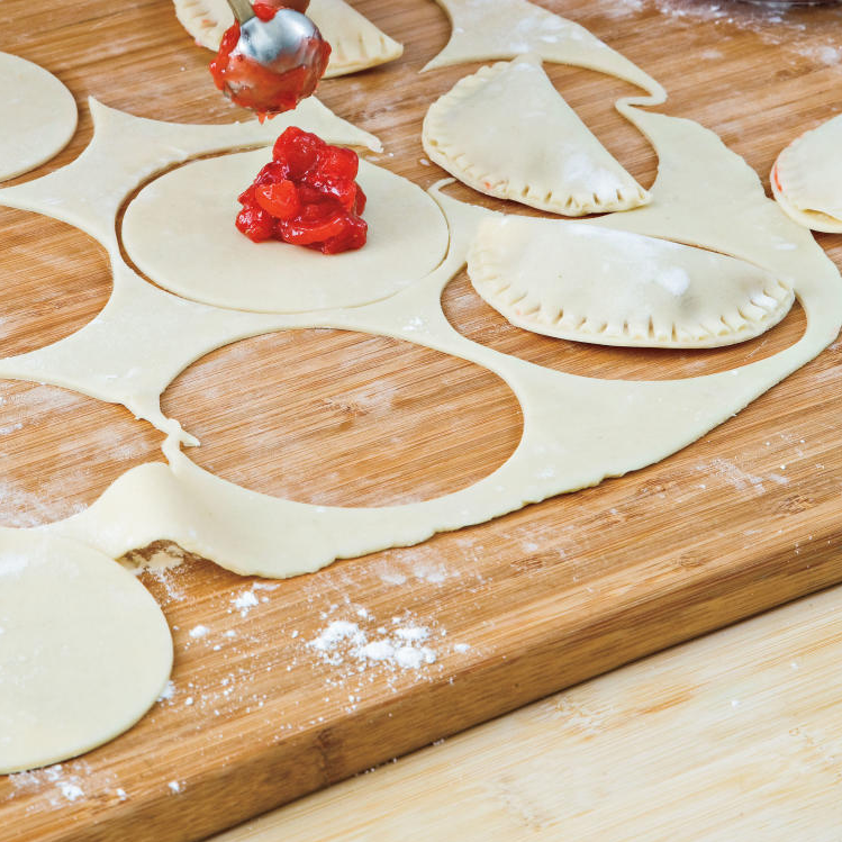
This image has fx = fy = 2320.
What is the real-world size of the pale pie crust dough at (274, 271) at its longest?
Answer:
Roughly 4.0 in.
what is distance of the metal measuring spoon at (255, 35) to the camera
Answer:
Roughly 28.3 in.
